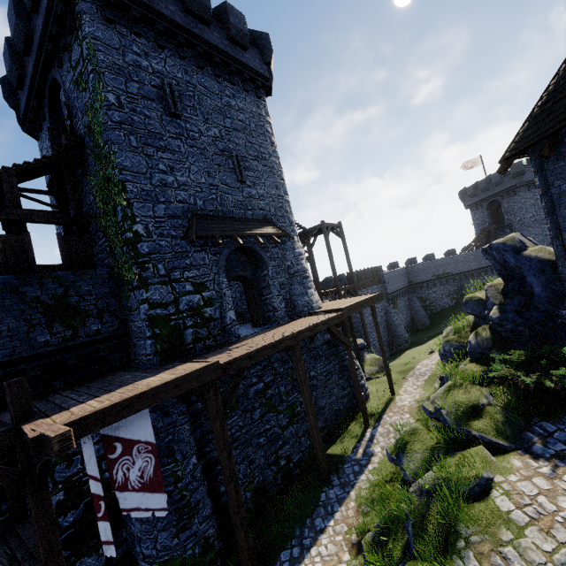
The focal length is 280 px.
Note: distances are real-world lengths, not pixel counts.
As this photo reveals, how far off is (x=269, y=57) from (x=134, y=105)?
1031cm

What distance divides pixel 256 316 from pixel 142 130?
952cm

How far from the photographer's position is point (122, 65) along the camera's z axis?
1092 centimetres

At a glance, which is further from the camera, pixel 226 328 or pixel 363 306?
pixel 363 306

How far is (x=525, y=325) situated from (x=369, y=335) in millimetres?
19545

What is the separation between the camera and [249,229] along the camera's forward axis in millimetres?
13578

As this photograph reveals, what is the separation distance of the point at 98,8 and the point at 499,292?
19118 millimetres

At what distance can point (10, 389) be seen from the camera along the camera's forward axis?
617 cm

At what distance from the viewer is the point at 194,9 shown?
13219 mm

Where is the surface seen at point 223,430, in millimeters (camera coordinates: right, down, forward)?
(-1678, 4140, 7957)

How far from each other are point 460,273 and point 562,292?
34.4 meters

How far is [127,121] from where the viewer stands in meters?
10.6

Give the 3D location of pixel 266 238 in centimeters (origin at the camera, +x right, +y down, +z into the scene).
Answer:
(-87, -238, 1510)

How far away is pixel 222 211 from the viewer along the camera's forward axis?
13.2 meters

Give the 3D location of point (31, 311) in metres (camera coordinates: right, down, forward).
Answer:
(-8.06, 0.92, 9.06)

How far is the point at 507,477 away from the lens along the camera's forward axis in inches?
248

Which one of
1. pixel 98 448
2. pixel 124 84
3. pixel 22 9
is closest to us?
pixel 98 448

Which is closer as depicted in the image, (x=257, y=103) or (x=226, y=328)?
(x=226, y=328)

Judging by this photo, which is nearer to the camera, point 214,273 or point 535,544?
point 535,544

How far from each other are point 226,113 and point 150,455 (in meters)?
15.1

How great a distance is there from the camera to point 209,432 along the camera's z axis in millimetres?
9922

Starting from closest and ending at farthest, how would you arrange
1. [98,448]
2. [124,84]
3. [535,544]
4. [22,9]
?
[535,544] < [98,448] < [124,84] < [22,9]

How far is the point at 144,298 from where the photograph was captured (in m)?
10.1
